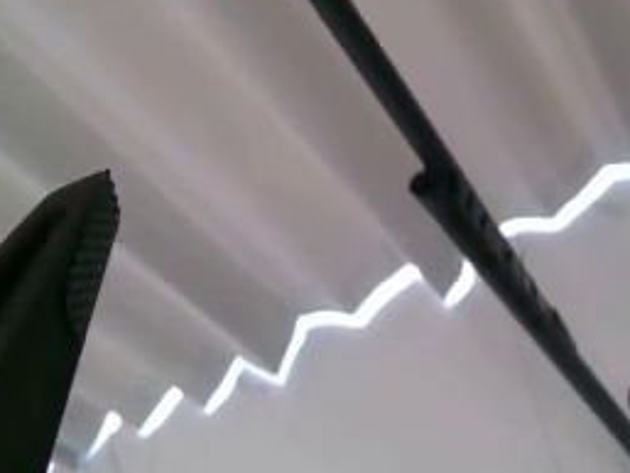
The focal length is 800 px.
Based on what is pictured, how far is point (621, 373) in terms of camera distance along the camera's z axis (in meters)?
1.176

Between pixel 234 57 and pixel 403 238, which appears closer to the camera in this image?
pixel 234 57

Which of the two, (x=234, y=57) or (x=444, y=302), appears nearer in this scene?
(x=234, y=57)

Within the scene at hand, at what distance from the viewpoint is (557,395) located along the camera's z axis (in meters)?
1.215

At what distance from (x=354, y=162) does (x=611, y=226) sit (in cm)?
45.7

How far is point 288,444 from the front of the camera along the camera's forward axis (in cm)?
145.6

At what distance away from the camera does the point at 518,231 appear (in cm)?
143.2

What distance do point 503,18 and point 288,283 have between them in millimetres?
615

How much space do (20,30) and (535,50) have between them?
2.422ft

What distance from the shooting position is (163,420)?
167.4cm

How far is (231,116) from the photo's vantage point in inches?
47.45

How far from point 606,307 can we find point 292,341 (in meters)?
0.603

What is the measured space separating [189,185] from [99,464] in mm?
748

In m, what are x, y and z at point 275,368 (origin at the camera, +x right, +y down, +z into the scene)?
(-0.074, 0.257, 1.567)

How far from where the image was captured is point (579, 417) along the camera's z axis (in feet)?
3.856

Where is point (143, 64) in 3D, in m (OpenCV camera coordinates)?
(-0.241, -0.243, 1.130)

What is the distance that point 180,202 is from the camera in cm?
131.4

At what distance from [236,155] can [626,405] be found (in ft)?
2.289

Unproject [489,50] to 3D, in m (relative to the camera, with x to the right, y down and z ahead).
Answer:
(0.263, -0.281, 1.180)

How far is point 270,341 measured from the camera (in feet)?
5.057
